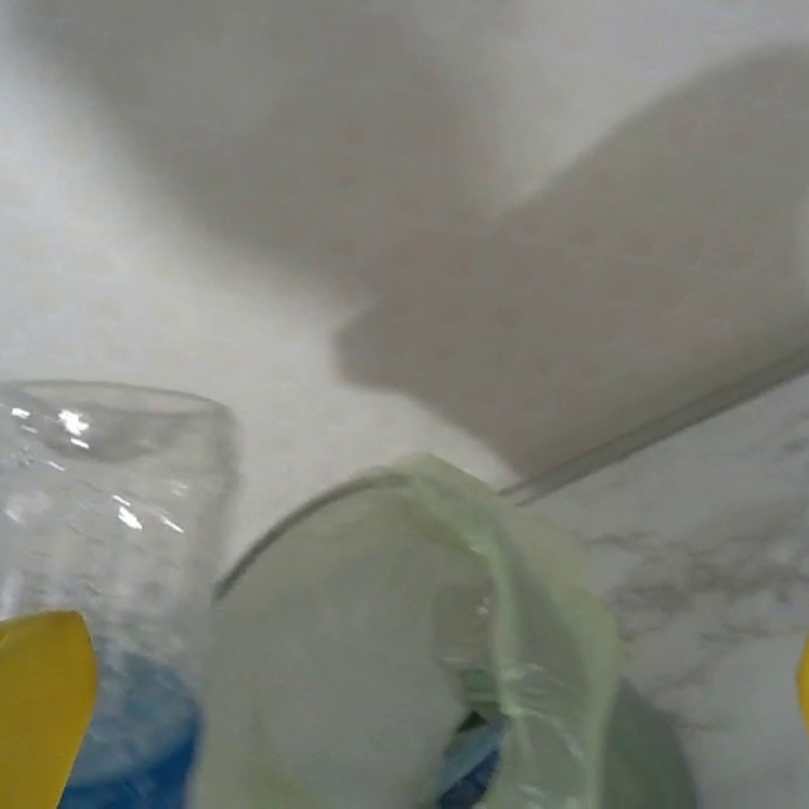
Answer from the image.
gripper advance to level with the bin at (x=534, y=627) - 6.5 inches
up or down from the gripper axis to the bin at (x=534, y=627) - down
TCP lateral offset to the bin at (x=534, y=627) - right by 1.5 inches
